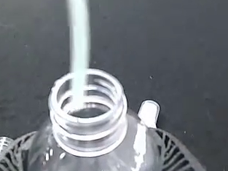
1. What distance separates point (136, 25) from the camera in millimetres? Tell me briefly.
Seen from the camera, point (136, 25) lies at a depth of 380 mm.
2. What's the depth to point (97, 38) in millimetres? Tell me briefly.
From where the picture was taken, point (97, 38) is about 368 mm away.
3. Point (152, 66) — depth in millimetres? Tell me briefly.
From where the picture was taken, point (152, 66) is about 339 mm away.
